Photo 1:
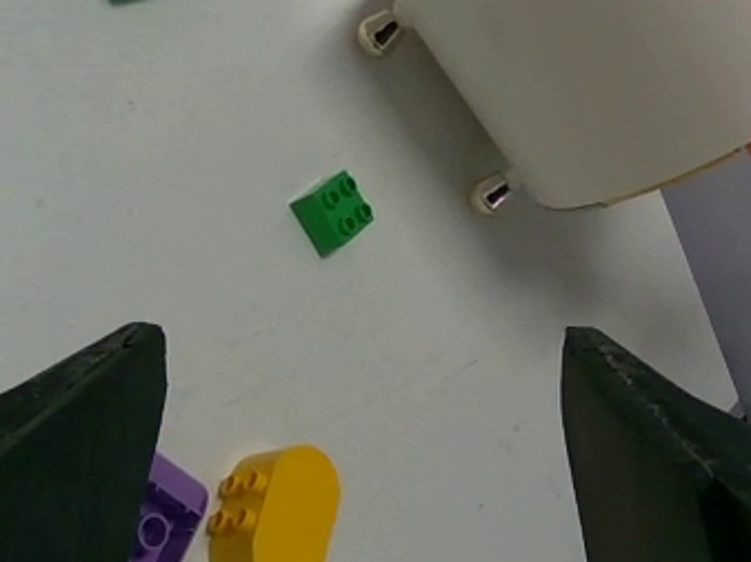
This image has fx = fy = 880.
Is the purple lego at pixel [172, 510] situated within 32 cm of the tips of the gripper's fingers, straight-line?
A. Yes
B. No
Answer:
A. Yes
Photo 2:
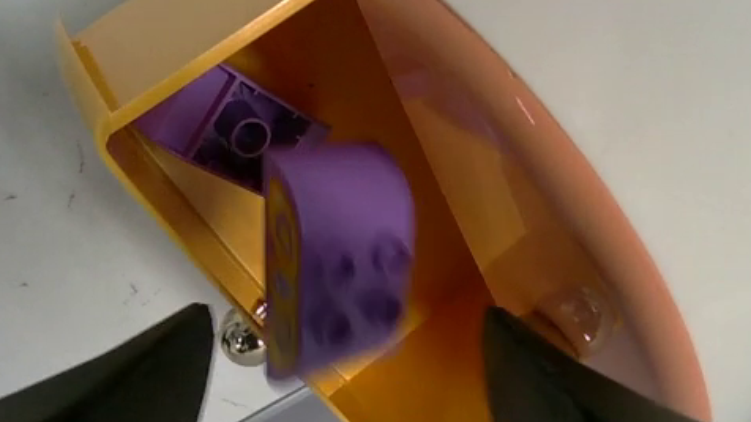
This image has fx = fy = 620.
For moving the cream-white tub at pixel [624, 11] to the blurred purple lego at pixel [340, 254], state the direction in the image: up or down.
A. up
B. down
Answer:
B. down
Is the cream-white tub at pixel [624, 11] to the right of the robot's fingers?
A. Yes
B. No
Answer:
A. Yes
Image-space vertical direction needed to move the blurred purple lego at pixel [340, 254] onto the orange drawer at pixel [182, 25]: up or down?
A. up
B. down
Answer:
A. up
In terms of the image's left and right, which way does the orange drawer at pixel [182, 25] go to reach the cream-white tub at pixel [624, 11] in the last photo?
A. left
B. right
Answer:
B. right
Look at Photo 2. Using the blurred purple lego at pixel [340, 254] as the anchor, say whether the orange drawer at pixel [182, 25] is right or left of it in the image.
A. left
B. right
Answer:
A. left
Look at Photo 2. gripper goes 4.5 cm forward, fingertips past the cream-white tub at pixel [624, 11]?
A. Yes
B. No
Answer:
A. Yes
